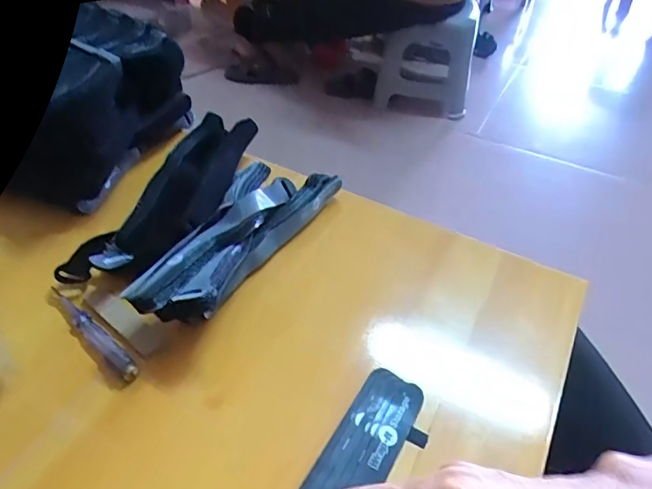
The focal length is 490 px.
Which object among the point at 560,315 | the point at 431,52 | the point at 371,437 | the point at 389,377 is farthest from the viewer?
the point at 431,52

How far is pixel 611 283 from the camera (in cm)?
195.3

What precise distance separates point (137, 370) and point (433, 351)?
272 mm

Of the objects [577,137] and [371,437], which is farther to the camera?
[577,137]

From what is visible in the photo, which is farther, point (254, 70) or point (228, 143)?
point (254, 70)

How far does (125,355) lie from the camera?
1.171 feet

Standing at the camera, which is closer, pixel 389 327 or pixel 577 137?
pixel 389 327

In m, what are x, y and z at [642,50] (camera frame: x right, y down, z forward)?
(1.527, -0.935, 2.358)

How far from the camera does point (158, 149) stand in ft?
1.882

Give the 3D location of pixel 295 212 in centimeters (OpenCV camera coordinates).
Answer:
(-2.8, -2.9, 45.5)

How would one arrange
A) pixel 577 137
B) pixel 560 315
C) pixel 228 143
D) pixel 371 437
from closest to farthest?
pixel 371 437 → pixel 560 315 → pixel 228 143 → pixel 577 137

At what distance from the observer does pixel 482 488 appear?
0.551 ft

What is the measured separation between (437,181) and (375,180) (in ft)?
0.767

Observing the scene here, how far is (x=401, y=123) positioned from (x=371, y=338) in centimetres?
114.8

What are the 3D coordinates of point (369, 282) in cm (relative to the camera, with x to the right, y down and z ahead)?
(4.4, 3.8, 48.4)

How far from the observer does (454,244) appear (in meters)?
0.462

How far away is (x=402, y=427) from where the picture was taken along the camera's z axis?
0.333 meters

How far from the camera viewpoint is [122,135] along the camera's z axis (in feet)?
1.641

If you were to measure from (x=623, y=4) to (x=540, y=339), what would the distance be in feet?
7.466

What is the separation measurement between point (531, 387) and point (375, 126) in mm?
1199

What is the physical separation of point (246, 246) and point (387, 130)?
121.3cm

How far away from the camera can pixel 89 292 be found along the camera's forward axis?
1.349ft

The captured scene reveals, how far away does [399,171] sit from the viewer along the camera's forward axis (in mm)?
1755
